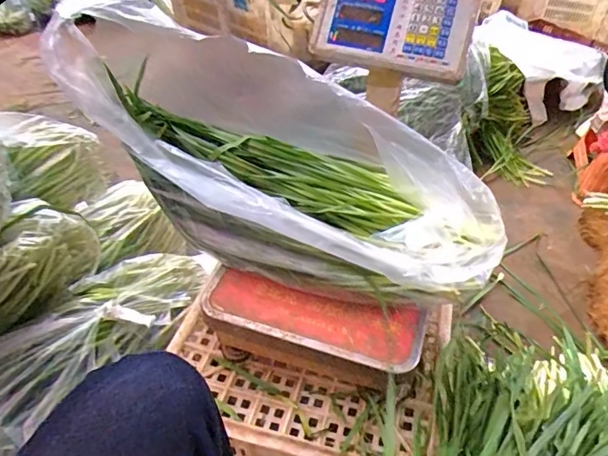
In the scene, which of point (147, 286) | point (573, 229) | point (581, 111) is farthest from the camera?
point (581, 111)

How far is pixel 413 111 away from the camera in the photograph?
112.6cm

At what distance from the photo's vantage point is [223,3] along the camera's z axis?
52.24 inches

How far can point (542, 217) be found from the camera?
3.708 ft

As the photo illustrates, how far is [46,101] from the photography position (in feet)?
4.23

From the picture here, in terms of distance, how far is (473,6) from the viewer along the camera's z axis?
0.67 meters

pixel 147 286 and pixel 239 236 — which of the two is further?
pixel 147 286

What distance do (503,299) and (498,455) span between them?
504 mm

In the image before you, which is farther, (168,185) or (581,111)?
(581,111)

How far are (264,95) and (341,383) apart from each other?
0.40 meters

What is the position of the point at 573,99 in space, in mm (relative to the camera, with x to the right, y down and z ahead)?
(827, -394, 1403)

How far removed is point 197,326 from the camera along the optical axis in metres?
0.71

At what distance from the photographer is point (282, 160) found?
0.65 m

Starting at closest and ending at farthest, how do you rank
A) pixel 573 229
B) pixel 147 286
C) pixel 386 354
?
pixel 386 354 < pixel 147 286 < pixel 573 229

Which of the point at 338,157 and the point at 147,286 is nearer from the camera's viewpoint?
the point at 338,157

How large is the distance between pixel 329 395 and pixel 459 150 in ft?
2.36

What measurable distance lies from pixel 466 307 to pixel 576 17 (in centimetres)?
157.3

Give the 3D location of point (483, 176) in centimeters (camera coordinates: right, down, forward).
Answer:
(47.6, -13.6, 122.6)

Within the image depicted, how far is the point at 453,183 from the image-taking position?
49.9 cm

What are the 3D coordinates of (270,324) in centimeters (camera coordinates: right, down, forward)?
(-4.3, 12.3, 61.1)

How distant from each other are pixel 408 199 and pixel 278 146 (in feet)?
0.68

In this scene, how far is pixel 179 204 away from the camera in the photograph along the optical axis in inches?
26.45

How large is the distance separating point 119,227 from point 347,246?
0.51 meters
